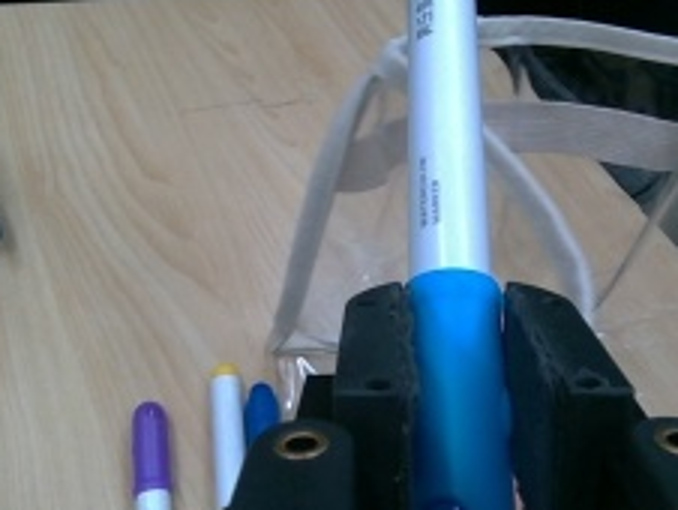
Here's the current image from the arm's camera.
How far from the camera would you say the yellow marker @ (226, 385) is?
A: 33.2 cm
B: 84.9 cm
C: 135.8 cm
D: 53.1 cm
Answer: A
